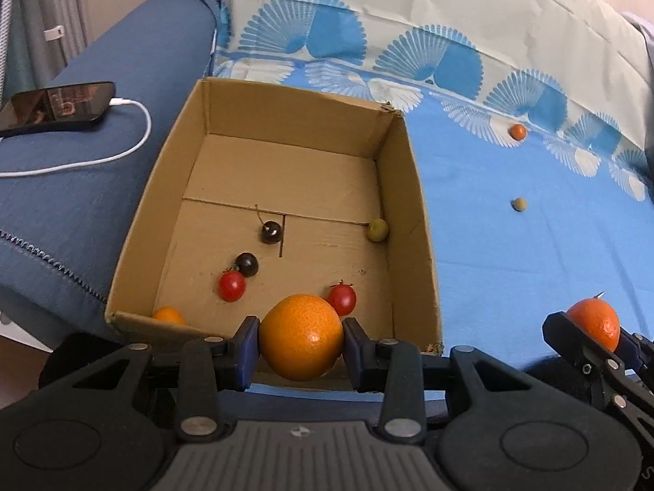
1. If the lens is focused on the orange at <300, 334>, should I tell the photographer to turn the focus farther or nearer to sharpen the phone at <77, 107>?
Farther.
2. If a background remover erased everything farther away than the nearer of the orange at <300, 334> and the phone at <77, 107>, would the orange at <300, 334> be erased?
No.
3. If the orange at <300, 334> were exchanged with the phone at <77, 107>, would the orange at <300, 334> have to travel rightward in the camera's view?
No.
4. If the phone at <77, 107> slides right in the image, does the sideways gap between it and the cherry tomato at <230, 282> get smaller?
Yes.
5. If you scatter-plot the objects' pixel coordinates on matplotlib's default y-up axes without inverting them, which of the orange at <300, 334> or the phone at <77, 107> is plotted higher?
The orange.
